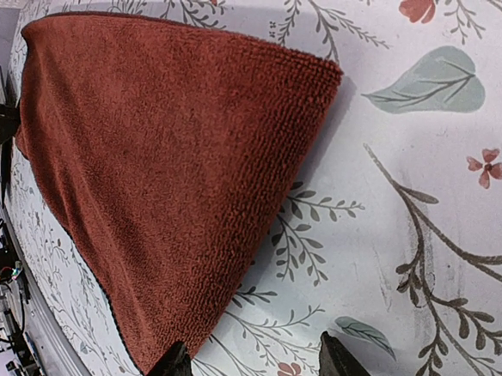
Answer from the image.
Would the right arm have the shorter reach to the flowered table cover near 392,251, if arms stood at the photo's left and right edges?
yes
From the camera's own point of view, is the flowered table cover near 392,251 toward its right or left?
right
